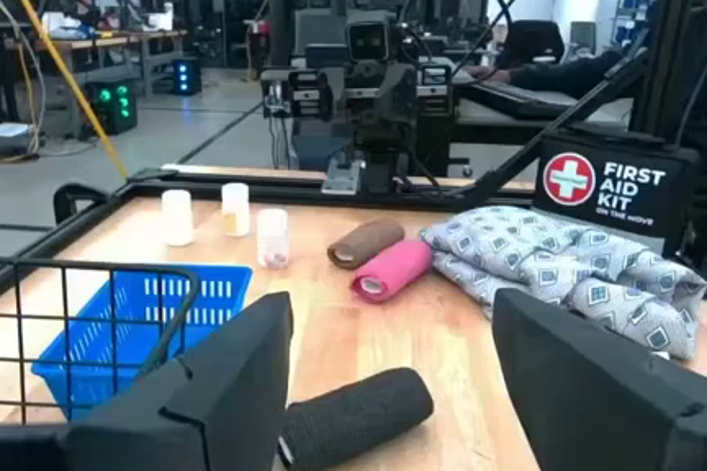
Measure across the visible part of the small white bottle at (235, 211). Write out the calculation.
Actual span: about 6.5 cm
Opposite edges: (234, 183), (237, 235)
Span in pixels = sqrt((237 - 234)^2 + (235 - 183)^2) = 52 px
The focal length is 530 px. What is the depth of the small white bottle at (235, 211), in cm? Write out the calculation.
Distance from the camera = focal length * actual span / span in pixels = 530 * 6.5 / 52 = 66.2 cm
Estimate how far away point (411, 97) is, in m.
0.574
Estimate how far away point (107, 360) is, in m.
0.365
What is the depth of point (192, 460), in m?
0.056
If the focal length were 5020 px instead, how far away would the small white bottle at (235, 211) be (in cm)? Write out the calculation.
Distance from the camera = focal length * actual span / span in pixels = 5020 * 6.5 / 52 = 627.5 cm
